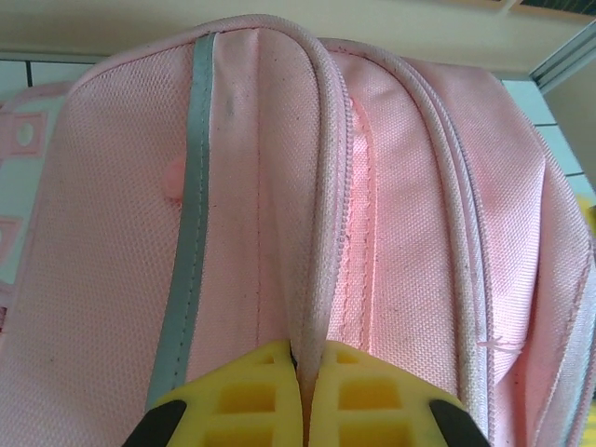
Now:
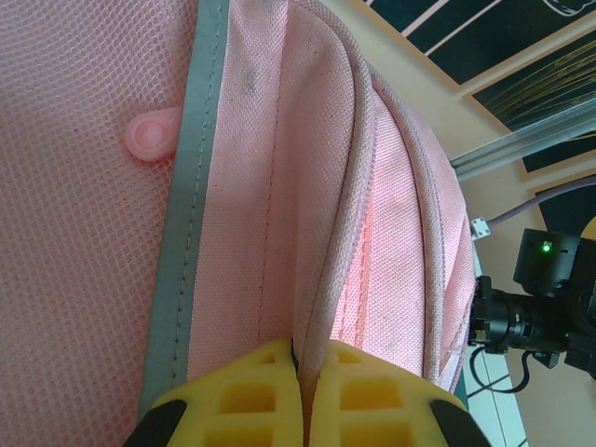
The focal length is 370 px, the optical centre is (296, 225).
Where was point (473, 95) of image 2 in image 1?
[522, 3]
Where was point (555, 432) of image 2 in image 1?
out of view
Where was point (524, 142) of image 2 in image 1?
out of view
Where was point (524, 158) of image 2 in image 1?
out of view
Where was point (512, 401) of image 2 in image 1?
out of view
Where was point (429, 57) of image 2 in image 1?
out of view
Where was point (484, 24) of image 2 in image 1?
out of view
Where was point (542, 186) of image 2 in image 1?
out of view
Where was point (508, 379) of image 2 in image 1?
out of view
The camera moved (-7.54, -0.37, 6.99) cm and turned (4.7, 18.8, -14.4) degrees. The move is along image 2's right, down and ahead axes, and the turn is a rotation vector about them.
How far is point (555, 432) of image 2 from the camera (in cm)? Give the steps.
In image 1: out of view, so can't triangulate
Estimated depth ~ 63.1 cm
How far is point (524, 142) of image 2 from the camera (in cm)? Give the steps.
In image 1: out of view, so can't triangulate
Estimated depth ~ 71.6 cm
